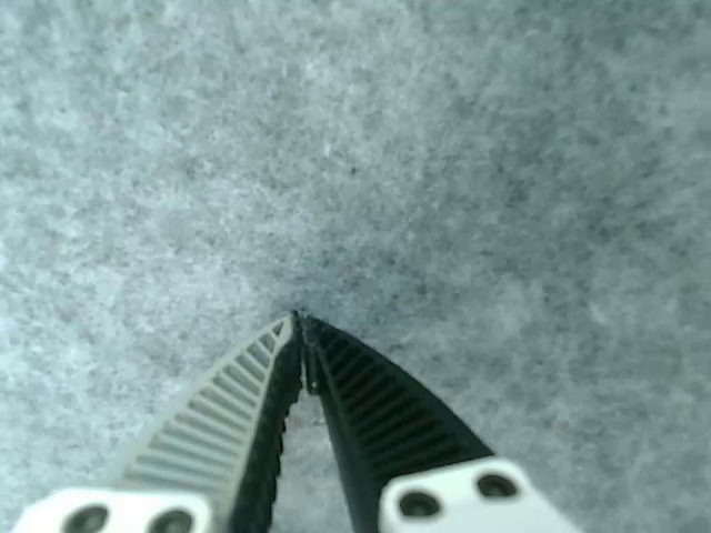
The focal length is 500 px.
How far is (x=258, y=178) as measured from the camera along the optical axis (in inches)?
5.57

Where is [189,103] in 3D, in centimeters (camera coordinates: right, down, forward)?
(-4.1, -4.2, 13.4)

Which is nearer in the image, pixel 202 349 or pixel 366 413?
pixel 366 413

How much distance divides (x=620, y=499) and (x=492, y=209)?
4.94 inches

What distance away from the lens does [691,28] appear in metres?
0.128

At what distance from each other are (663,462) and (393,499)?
157mm

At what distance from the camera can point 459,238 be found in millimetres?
148

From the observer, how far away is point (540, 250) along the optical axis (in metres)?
0.150

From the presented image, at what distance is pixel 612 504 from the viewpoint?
0.615 ft

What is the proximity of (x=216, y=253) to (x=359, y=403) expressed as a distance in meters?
0.072

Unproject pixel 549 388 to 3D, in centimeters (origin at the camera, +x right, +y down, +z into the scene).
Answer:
(6.8, 4.2, 16.8)

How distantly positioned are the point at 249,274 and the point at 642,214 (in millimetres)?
116

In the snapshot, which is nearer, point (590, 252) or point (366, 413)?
point (366, 413)

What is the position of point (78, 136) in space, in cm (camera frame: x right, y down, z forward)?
(-7.2, -3.4, 13.7)

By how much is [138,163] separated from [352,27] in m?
0.068

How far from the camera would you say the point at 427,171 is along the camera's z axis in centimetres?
14.1

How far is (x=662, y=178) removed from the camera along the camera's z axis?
0.467 feet

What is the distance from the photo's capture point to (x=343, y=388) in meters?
0.105

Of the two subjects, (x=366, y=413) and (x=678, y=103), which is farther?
(x=678, y=103)

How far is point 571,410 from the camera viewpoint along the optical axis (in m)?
0.171

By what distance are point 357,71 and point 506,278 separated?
0.074 metres
